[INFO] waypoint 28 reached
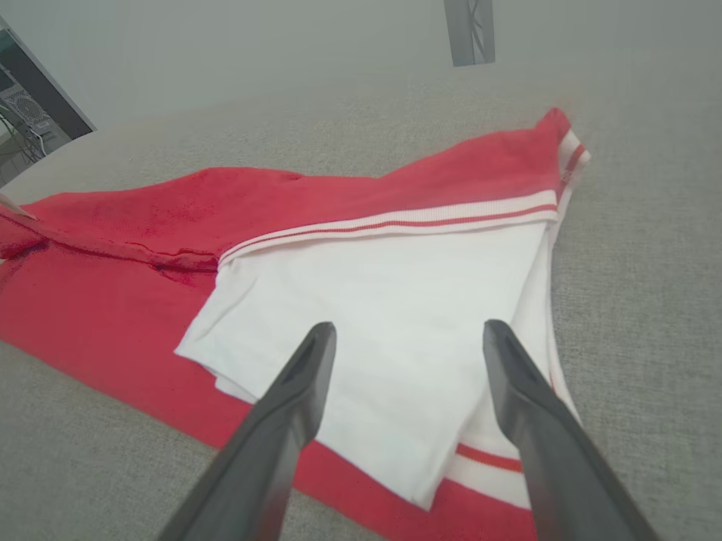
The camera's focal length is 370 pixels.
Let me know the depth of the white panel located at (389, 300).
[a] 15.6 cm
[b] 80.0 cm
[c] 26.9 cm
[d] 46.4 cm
[a]
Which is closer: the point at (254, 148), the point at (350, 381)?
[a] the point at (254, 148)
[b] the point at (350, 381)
[b]
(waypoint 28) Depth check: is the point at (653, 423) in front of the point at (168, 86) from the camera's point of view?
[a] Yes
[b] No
[a]
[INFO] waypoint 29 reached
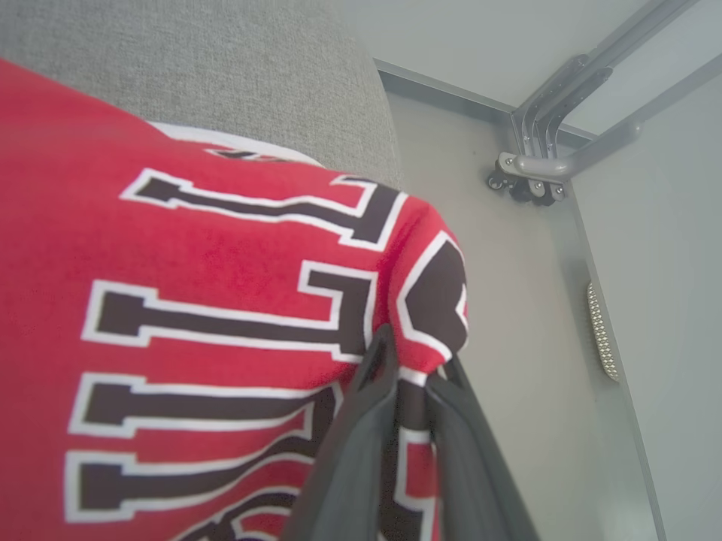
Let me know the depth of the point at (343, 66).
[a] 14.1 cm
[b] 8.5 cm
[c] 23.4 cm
[c]
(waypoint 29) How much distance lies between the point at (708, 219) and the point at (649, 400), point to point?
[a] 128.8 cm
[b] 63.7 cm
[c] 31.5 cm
[c]
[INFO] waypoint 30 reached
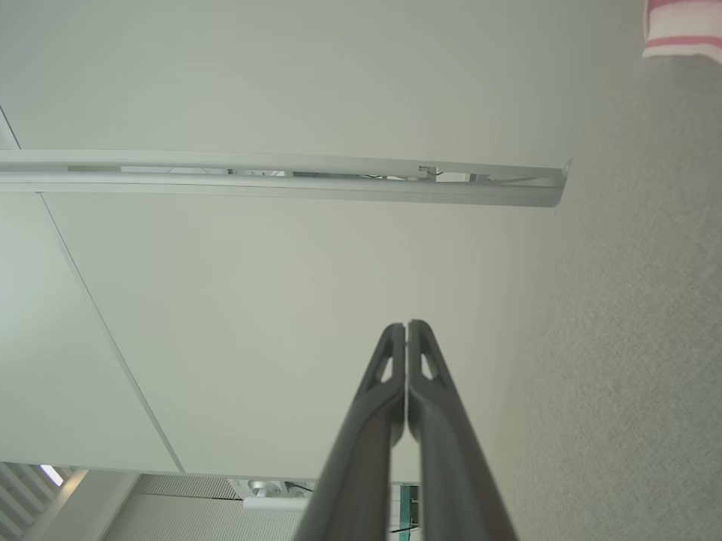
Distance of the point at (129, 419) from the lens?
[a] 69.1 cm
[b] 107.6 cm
[b]
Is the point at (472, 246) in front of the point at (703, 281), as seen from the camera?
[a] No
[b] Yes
[a]
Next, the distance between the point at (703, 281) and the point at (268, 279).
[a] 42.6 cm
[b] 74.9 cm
[b]
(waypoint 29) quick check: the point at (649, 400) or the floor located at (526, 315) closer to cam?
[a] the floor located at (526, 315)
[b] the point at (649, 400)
[b]
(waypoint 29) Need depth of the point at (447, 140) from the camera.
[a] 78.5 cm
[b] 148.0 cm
[a]
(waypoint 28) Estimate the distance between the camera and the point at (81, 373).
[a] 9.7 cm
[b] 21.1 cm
[b]
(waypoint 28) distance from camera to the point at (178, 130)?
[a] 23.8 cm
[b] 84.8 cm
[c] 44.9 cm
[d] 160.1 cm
[c]
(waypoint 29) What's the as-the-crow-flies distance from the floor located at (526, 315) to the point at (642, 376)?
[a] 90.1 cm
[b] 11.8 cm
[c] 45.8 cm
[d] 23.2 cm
[d]
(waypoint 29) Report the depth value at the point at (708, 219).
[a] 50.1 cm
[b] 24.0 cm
[a]
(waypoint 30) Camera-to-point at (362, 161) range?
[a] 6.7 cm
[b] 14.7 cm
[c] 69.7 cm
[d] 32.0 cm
[c]
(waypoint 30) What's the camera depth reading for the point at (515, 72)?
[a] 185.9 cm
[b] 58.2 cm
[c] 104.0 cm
[b]
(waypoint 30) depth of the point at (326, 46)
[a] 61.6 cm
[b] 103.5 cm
[a]
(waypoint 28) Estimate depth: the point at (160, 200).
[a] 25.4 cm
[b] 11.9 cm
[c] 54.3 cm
[a]
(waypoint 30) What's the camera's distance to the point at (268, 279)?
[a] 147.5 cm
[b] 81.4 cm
[b]
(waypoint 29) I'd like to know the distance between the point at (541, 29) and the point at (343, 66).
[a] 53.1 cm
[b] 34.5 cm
[a]
